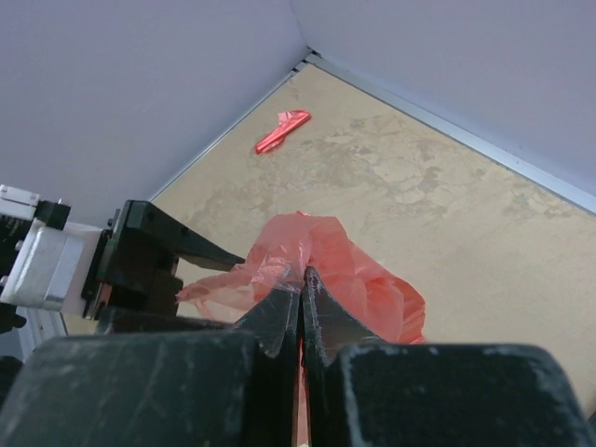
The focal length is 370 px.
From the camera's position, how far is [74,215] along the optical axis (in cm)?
73.8

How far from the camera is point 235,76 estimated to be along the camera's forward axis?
77.2 centimetres

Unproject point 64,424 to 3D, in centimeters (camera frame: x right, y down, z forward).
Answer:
(-1.9, 1.6, 2.9)

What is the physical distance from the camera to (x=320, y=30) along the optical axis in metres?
0.727

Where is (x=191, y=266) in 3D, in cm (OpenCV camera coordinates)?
(-19.8, 6.5, 63.5)

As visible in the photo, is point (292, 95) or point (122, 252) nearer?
point (122, 252)

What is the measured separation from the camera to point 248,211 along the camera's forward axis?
2.121 ft

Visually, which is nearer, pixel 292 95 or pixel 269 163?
pixel 269 163

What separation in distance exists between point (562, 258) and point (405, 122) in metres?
0.313

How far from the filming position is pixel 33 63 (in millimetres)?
561

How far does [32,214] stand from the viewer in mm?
209

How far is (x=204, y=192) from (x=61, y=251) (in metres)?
0.512

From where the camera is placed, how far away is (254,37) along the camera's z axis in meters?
0.746

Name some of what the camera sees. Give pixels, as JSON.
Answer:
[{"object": "film", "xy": [372, 279]}]

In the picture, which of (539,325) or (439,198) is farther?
(439,198)

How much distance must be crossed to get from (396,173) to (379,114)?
13.5 centimetres

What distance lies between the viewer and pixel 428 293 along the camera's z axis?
473 mm

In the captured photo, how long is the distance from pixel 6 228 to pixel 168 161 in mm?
617
